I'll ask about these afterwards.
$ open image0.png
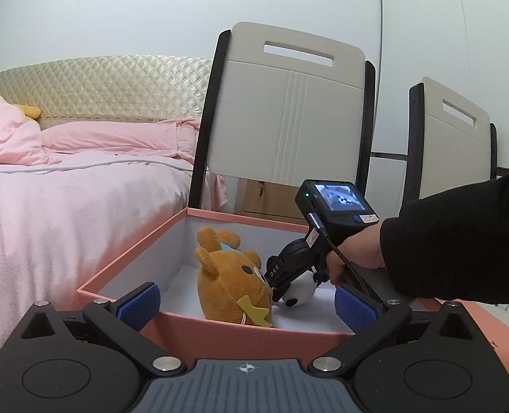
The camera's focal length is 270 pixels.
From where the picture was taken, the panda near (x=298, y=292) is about 36.6 centimetres away.
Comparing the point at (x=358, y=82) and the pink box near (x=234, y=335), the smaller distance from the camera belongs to the pink box near (x=234, y=335).
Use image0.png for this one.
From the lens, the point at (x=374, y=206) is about 132.3 centimetres away.
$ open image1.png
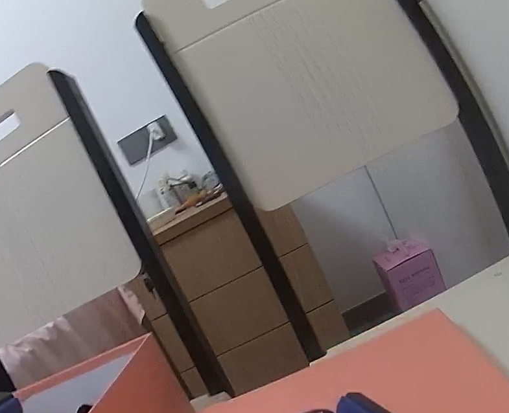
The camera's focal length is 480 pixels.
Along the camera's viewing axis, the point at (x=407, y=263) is 117.4 centimetres out.
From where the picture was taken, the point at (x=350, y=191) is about 150.9 centimetres away.
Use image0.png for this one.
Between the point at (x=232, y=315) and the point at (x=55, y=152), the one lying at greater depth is the point at (x=55, y=152).
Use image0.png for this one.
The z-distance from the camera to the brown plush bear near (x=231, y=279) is 27.6 centimetres.
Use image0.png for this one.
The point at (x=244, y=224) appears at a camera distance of 46.2 centimetres.
